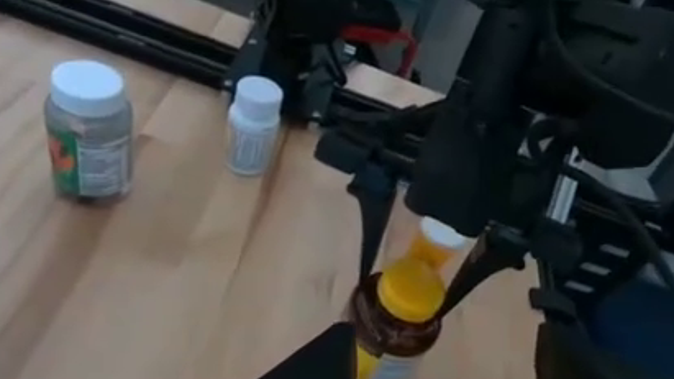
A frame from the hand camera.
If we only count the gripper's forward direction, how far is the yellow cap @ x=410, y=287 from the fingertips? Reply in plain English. That'd be 0.241 m.
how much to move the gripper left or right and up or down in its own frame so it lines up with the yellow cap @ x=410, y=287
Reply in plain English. The gripper should go 0.005 m to the left and 0.089 m down.
